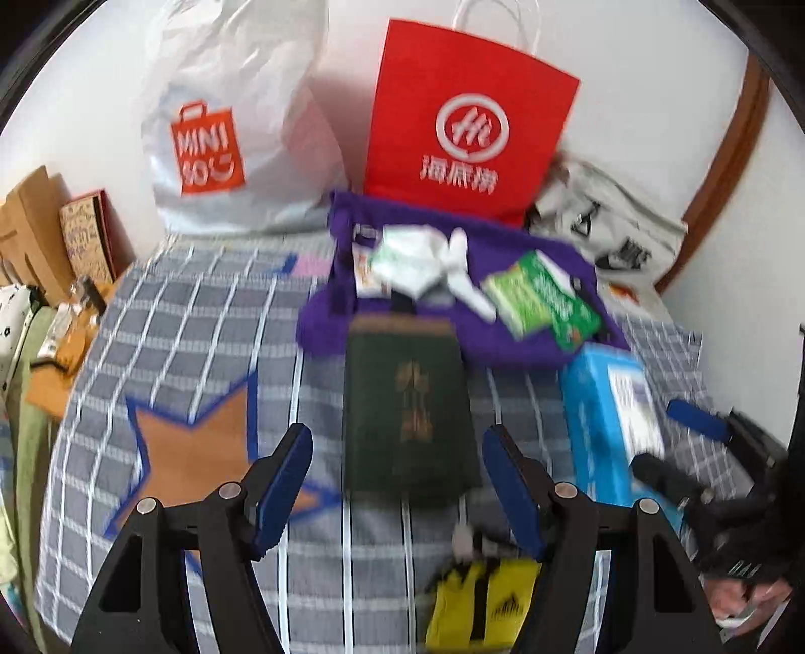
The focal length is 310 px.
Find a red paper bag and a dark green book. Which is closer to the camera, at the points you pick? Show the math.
Red paper bag: at (463, 120), depth ~ 27.2 cm
Dark green book: at (410, 408), depth ~ 18.0 cm
Depths: 18.0 < 27.2
Closer to the camera: dark green book
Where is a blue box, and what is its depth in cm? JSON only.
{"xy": [604, 422], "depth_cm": 20.9}
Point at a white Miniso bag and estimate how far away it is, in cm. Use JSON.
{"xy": [226, 131], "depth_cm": 19.5}
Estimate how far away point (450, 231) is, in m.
0.379
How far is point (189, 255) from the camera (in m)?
0.290
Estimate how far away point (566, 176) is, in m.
0.342
